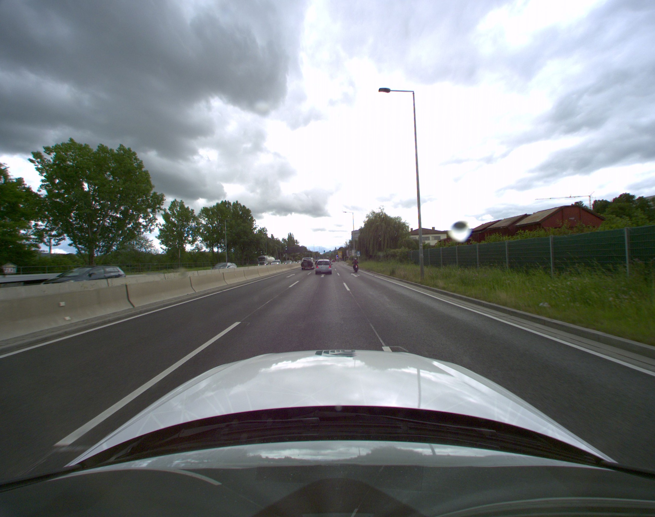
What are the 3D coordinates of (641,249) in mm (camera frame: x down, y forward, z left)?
(-216, 7024, -8881)

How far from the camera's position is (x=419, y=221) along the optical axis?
14.3m

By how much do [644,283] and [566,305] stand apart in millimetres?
2071

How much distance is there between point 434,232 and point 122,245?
3039 inches

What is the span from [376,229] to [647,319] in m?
46.7

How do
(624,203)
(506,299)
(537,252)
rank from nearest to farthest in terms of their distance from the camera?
(506,299)
(537,252)
(624,203)

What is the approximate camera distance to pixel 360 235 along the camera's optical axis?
57.5m

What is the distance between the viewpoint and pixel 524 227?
1554 cm

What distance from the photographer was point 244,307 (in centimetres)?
793

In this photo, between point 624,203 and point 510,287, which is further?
point 624,203

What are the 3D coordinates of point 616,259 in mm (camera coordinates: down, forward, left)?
(60, 7609, -8835)

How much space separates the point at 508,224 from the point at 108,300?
20.9 meters

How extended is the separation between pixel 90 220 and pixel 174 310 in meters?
35.8

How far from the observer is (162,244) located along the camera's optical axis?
50.0m

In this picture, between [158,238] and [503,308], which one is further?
[158,238]

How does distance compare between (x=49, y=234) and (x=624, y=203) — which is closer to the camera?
(x=49, y=234)

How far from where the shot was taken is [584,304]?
5823mm

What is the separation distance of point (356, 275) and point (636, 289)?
1943 cm

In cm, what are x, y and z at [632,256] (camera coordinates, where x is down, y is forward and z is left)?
(-3, 732, -896)

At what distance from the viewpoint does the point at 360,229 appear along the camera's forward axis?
5744 cm

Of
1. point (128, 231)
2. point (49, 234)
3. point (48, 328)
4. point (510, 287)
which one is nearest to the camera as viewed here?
point (48, 328)

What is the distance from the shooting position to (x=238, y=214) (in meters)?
70.5

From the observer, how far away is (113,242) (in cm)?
3306
